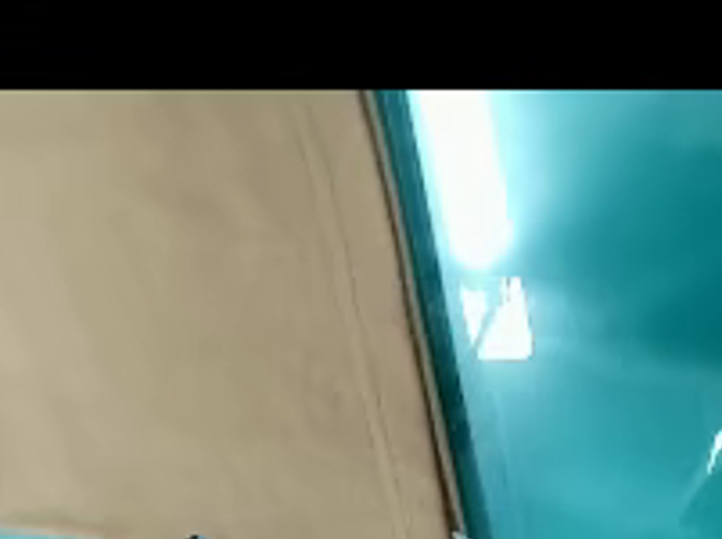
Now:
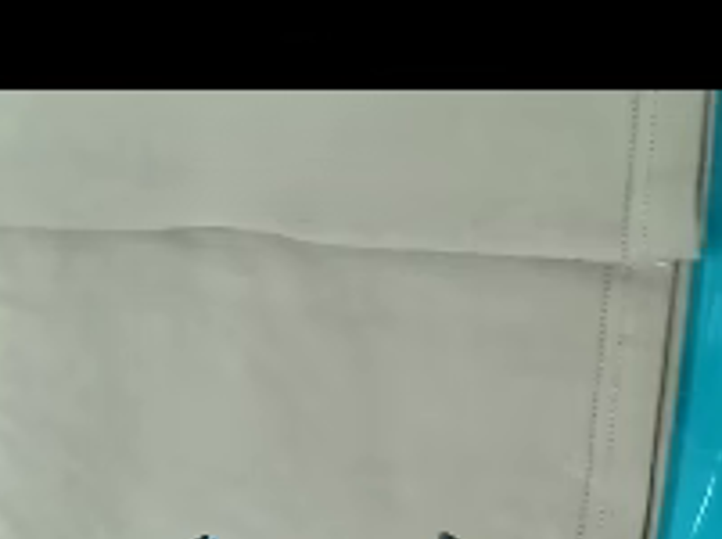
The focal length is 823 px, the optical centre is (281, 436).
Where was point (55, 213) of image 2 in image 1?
out of view
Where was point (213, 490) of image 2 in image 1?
[58, 290]
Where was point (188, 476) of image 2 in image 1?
[28, 279]
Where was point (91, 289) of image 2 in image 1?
out of view
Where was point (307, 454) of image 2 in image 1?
[135, 210]
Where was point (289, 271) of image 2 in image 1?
out of view
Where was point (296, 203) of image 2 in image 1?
out of view
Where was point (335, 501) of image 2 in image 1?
[186, 265]
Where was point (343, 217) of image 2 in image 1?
out of view
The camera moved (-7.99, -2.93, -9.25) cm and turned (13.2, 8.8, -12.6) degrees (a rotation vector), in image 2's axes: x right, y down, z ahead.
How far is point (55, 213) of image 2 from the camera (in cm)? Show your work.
Match in image 1: out of view, so can't triangulate
Estimated depth ~ 36.9 cm
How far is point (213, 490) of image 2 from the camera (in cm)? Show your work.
Match in image 1: (58, 290)
Lens distortion: small
Without the rotation = (58, 290) rotated by (-13.2, -8.8, 12.6) degrees = (-59, 417)
Shift in x = -59 - 213 = -272 px
Pixels from centre = -59 - 281 = -340 px
Depth = (focal length * move right - pixels from centre * move ahead) / shift = (823 * (-7.99) - (-340) * (-9.25)) / (-272) = (-6575.77 - 3145) / (-272) = -9720.77 / (-272) = 35.7 cm
